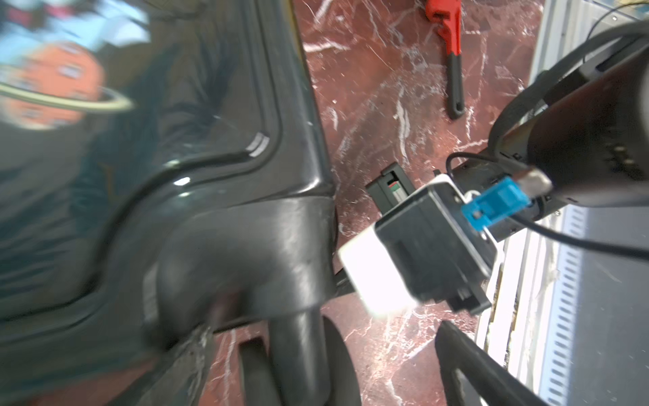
* **nearer to lens (the spot at (534,145) / the spot at (97,104)):** The spot at (97,104)
* **real distance the spot at (265,118) to the spot at (534,145):** 141 mm
* **the spot at (194,373)/the spot at (419,75) closer to camera:** The spot at (194,373)
* **3D distance between the spot at (97,104) and the spot at (371,361):** 342 mm
* **lens-to-spot at (265,118) distance:** 101 mm
* **depth of the spot at (144,156):** 94 mm
* **camera range to the spot at (371,361):** 292 mm
